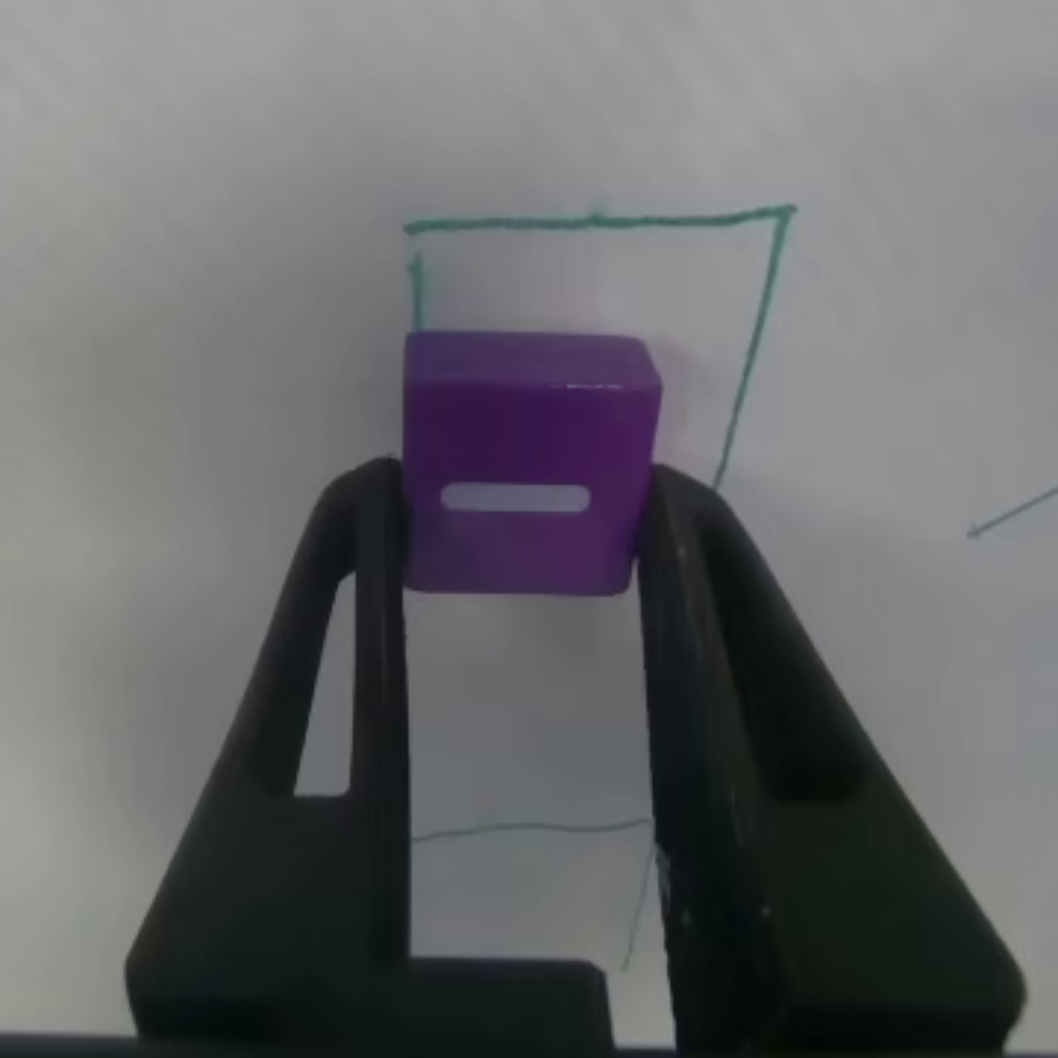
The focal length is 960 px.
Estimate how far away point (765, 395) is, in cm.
12.9
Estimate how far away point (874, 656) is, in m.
0.155
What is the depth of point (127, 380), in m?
0.128
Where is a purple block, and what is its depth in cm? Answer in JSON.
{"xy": [530, 407], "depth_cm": 11.0}
